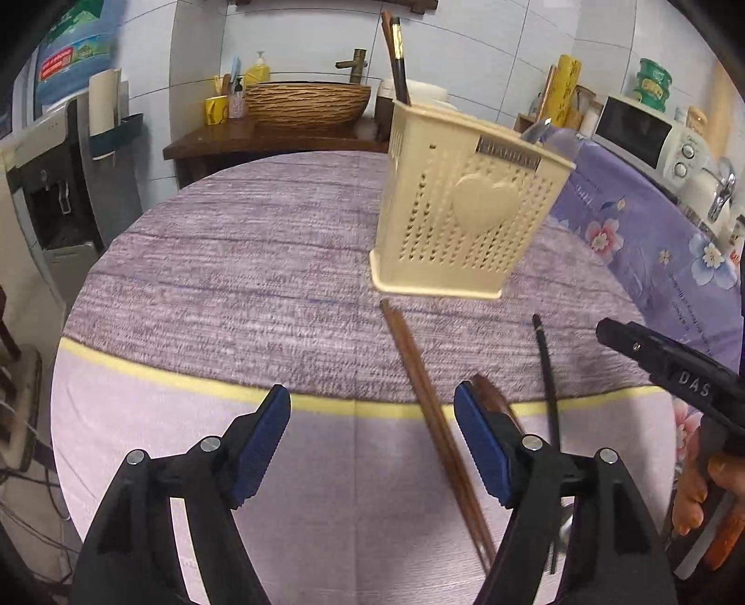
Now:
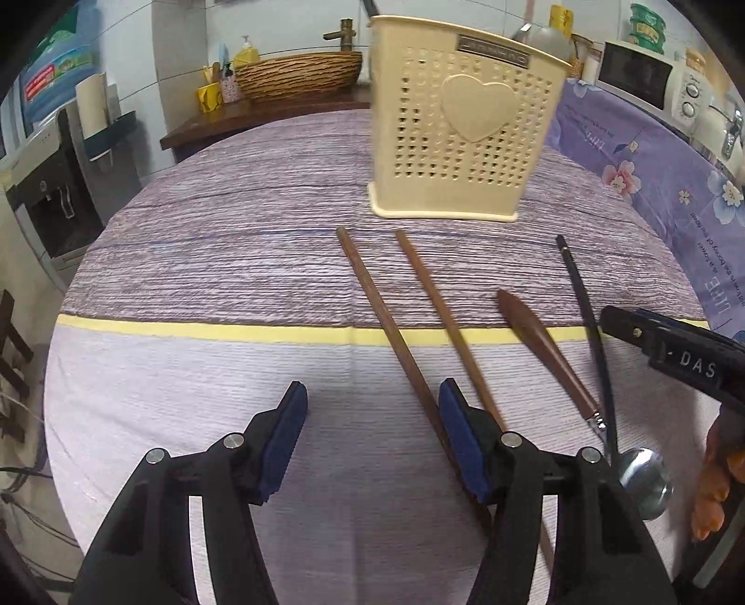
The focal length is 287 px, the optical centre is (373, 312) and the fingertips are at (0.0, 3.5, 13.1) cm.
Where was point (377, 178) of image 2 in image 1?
[380, 251]
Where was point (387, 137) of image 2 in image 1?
[397, 223]
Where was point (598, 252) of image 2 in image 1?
[570, 327]
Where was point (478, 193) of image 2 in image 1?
[469, 276]
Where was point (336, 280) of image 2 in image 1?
[341, 354]
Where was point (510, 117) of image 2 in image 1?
[510, 214]
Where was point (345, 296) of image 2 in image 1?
[349, 371]
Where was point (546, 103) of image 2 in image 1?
[545, 201]
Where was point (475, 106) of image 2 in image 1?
[481, 205]
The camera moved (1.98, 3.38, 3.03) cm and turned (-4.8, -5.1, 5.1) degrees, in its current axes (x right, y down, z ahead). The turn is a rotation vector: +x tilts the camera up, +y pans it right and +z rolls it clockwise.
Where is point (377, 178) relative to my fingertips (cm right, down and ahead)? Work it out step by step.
Match in image 1: (380, 251)
Lens distortion: too large to triangulate
Depth ≈ 19.7 cm
Right of the camera ≈ 0.3 cm
Down from the camera ≈ -10.0 cm
From the fingertips = (right, down, depth) - fingertips = (0.3, -10.0, 19.7) - (0.0, 3.5, 13.1) = (0.3, -13.5, 6.6) cm
Between the fingers? no
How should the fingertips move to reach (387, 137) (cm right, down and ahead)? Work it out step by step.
Match in image 1: (397, 223)
Lens distortion: too large to triangulate
Depth ≈ 16.4 cm
Right of the camera ≈ 0.9 cm
Down from the camera ≈ -11.6 cm
From the fingertips = (right, down, depth) - fingertips = (0.9, -11.6, 16.4) - (0.0, 3.5, 13.1) = (0.9, -15.1, 3.3) cm
Between the fingers? no
